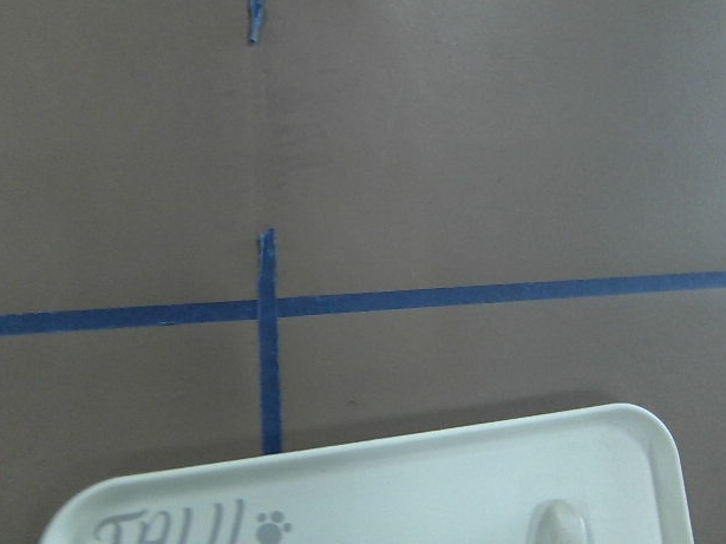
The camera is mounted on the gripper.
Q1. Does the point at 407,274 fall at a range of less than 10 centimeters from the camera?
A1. Nope

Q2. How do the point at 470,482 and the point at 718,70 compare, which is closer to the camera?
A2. the point at 470,482

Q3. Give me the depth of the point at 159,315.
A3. About 26.2 centimeters from the camera.

